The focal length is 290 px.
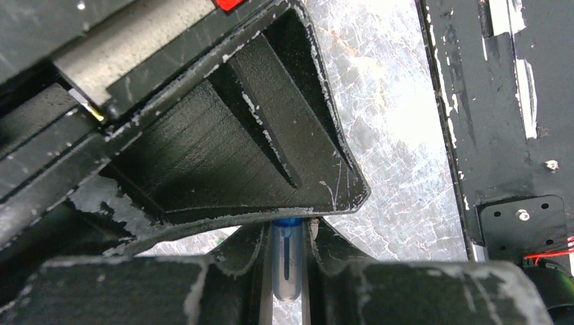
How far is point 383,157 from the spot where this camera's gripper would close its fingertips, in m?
0.185

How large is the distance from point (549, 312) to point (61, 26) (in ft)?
1.164

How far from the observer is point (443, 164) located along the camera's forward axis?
29.3cm

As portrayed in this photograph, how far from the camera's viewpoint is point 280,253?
11.0 centimetres

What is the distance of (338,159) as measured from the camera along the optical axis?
0.106 metres

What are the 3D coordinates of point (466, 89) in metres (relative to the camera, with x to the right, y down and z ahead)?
(0.161, -0.069, 0.267)

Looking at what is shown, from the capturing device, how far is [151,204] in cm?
7.0

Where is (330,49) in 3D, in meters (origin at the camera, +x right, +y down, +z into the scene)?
(0.038, -0.110, 0.282)

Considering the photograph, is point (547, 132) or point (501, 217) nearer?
point (547, 132)

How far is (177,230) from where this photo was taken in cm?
6.9

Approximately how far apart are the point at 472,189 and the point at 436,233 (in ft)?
0.199

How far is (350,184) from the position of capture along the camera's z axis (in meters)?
0.111

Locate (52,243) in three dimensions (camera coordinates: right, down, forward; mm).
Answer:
(-50, 17, 61)

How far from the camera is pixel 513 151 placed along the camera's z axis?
27.3cm

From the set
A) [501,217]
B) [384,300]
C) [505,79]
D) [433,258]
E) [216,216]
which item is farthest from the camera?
[433,258]

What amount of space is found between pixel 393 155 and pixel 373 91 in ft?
0.224

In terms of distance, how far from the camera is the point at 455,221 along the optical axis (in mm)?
309

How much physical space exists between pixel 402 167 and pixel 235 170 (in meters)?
0.255

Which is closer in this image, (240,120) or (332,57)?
(240,120)

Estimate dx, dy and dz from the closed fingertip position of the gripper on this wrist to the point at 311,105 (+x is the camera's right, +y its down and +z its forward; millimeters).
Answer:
(8, -37, -55)

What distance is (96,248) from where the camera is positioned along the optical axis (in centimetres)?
6.1

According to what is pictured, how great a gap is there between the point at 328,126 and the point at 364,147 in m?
0.216

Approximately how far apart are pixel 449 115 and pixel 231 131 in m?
0.260

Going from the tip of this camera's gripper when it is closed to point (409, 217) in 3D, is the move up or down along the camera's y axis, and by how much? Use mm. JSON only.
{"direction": "down", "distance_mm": 40}

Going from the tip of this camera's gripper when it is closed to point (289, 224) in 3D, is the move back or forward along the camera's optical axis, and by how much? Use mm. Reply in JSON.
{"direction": "back", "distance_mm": 42}

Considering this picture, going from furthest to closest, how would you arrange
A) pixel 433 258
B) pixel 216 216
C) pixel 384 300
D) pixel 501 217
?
pixel 433 258 > pixel 501 217 > pixel 216 216 > pixel 384 300

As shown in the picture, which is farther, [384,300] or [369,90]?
[369,90]
